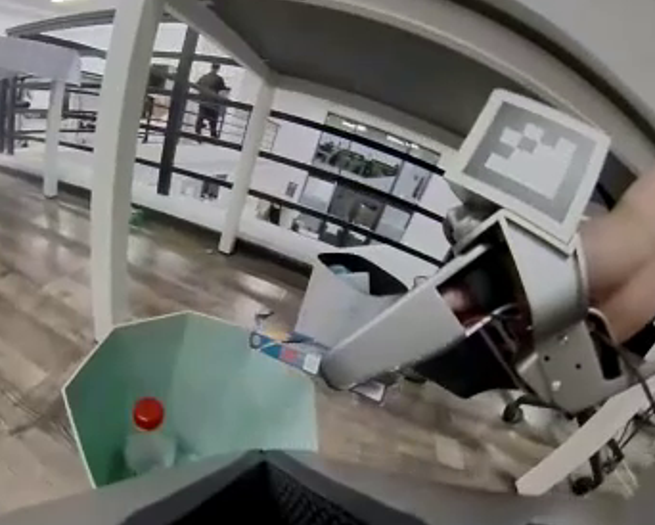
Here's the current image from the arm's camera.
Of the bin at 213,384 and the surface at 387,251, the camera is closer to the bin at 213,384.
Comparing how far the red cap at 148,412 and the surface at 75,267 are from the camera, the nearer is the red cap at 148,412.
The range from the camera to the surface at 138,462 is 22.8 centimetres.
Between the surface at 401,121 and the surface at 89,273, the one closer to the camera is the surface at 89,273.
In terms of distance to the camera, between the surface at 48,370 and the surface at 10,158 the larger belongs to the surface at 10,158.
In the real scene, the bin at 213,384 and the red cap at 148,412 are separated by 11.2 centimetres, point to point.
